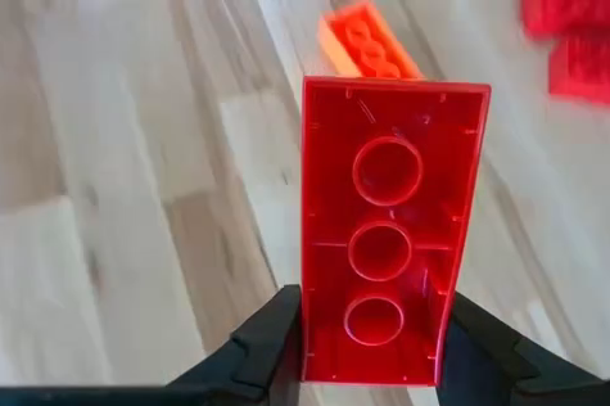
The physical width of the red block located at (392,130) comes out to 32 millimeters.
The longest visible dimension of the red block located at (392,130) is 64 millimeters.
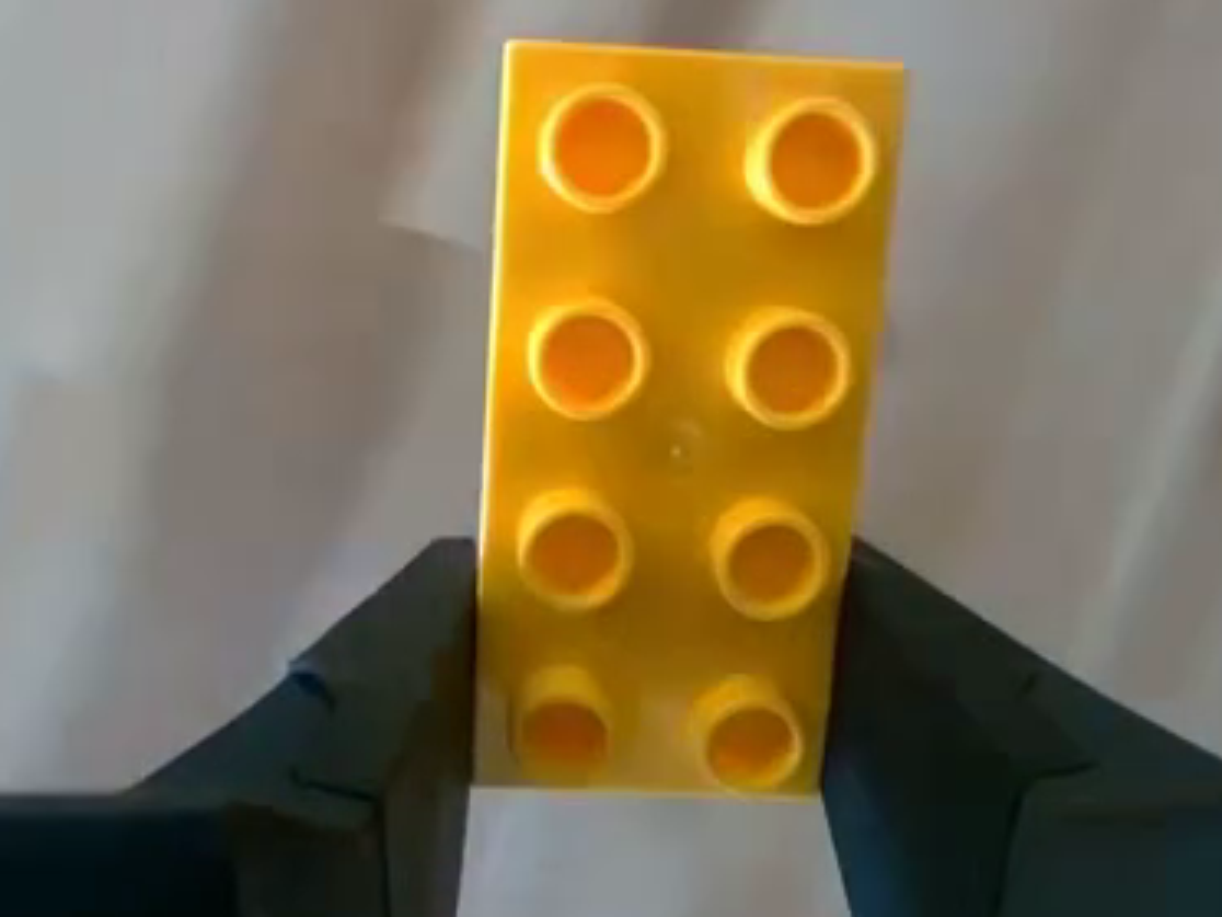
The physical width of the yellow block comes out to 31 millimeters.
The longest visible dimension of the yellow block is 61 millimeters.
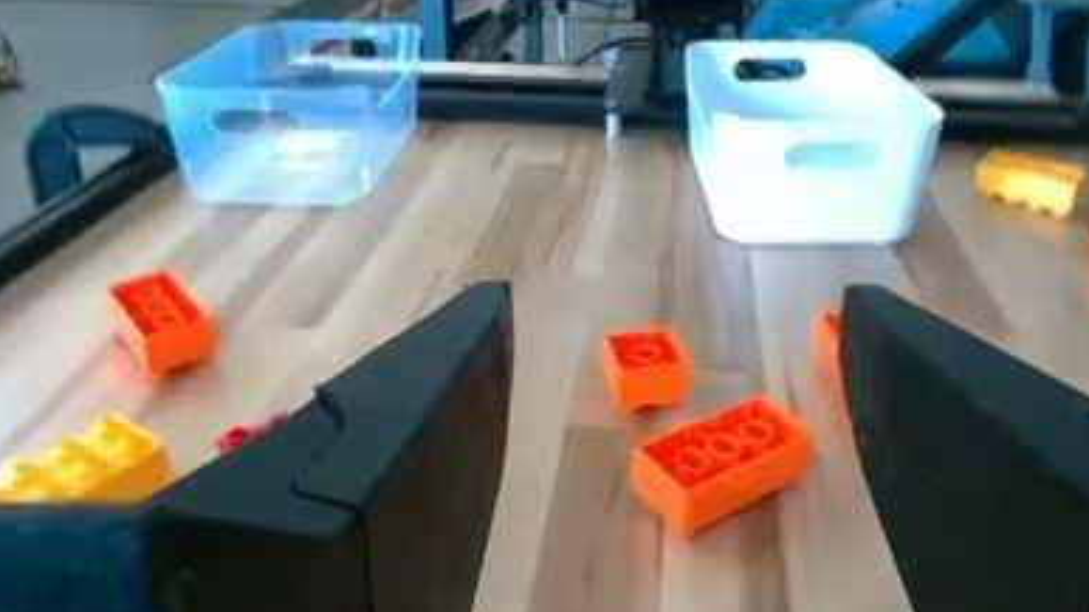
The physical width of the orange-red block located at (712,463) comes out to 36 millimeters.
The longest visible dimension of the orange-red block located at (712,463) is 68 millimeters.
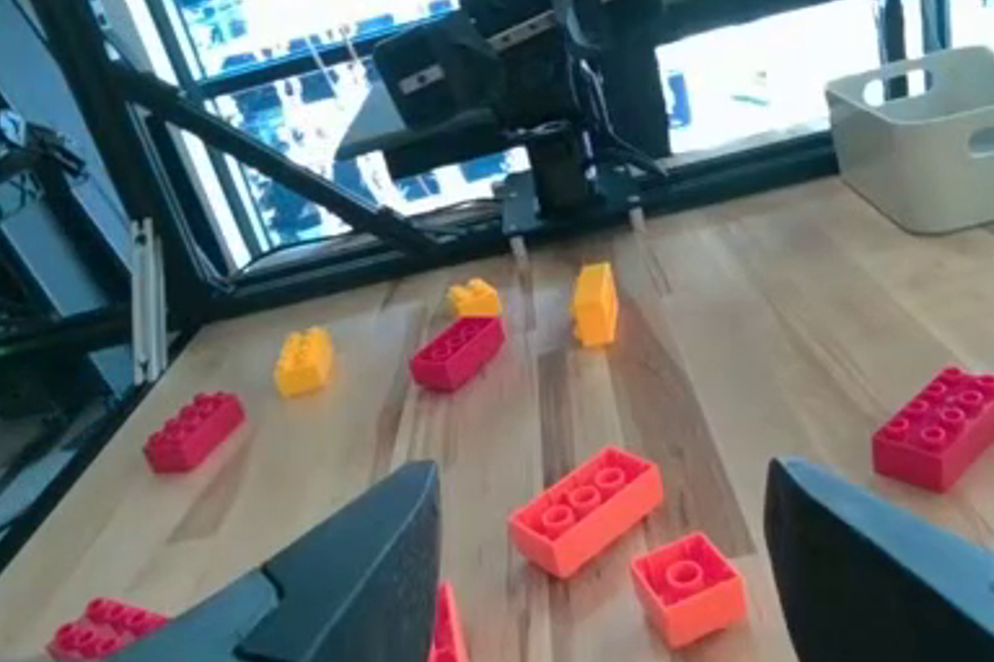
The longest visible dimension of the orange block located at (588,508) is 70 millimeters.
